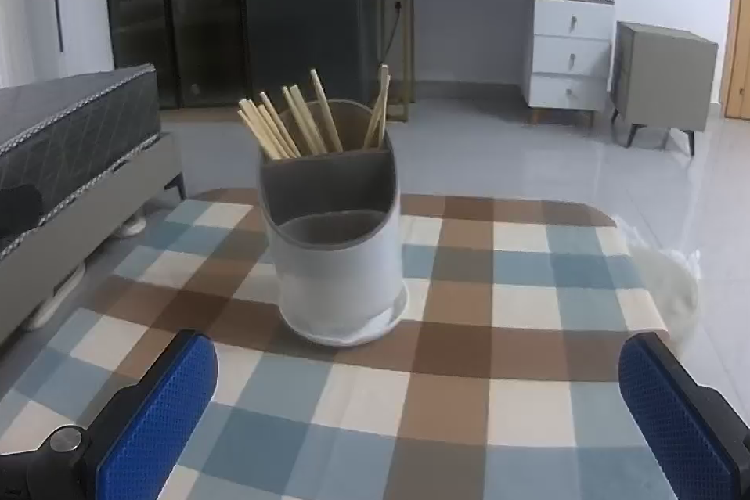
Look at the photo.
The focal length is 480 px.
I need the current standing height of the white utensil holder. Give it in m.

0.140

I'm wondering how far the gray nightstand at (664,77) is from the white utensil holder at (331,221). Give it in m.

1.705

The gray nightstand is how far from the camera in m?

1.654

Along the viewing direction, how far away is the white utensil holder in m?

0.360

